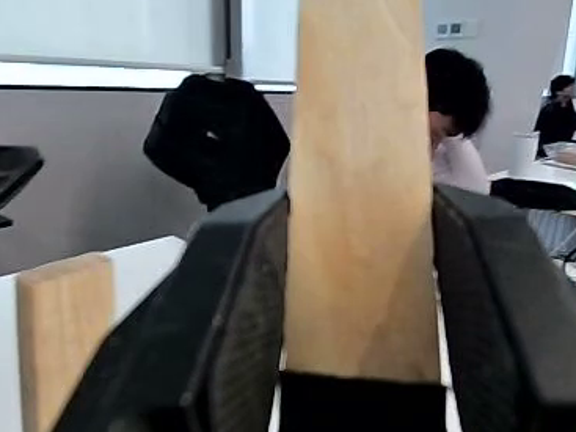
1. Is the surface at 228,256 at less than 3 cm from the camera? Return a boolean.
false
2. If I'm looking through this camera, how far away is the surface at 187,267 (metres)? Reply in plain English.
In this image, the depth of the surface at 187,267 is roughly 0.070 m.
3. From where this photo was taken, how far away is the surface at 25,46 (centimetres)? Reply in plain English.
From where the picture was taken, the surface at 25,46 is about 172.2 cm away.
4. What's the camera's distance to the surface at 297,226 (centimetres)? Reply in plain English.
The z-distance from the camera to the surface at 297,226 is 9.0 cm.
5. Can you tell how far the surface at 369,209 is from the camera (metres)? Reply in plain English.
Measured from the camera, the surface at 369,209 is 0.088 m away.
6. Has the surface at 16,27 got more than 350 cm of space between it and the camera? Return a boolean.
false
